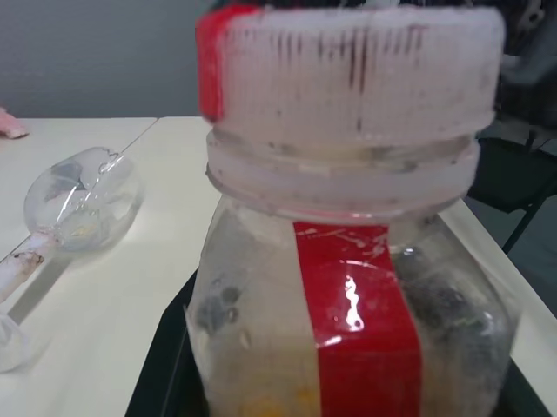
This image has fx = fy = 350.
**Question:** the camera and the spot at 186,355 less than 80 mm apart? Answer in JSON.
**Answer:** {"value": true}

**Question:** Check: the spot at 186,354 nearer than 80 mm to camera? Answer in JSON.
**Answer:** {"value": true}

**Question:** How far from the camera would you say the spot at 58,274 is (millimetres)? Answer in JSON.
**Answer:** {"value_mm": 259}

